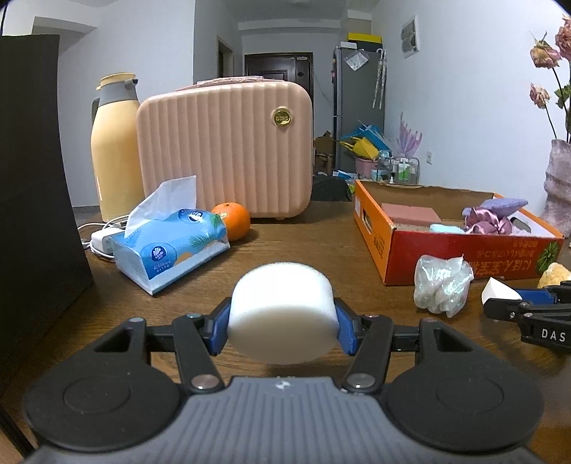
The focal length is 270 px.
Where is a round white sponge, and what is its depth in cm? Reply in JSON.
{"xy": [282, 309], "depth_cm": 11.5}
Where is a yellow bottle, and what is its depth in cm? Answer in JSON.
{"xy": [114, 111], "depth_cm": 39.8}
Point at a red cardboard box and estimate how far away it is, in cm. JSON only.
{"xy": [500, 256], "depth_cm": 25.9}
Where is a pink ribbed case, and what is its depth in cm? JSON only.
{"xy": [217, 131], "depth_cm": 39.0}
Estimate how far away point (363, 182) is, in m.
0.46
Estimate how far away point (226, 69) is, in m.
3.41
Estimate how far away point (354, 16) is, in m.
2.59
